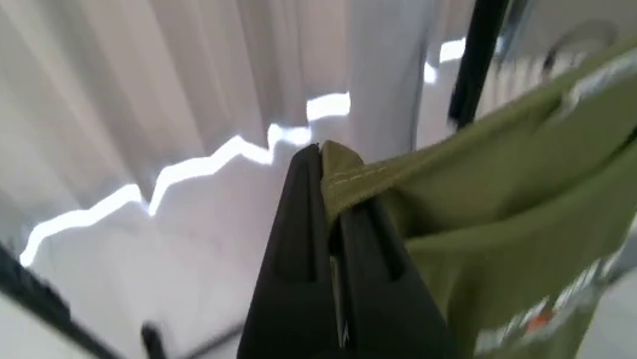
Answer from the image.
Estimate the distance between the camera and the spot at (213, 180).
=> approximately 126.5 centimeters
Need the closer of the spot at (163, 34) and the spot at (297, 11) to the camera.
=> the spot at (163, 34)
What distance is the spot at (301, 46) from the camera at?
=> approximately 122.5 centimeters
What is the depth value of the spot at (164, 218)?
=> approximately 116.9 centimeters
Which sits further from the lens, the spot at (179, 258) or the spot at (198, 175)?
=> the spot at (198, 175)
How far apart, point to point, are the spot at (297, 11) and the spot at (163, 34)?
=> approximately 40.1 centimeters
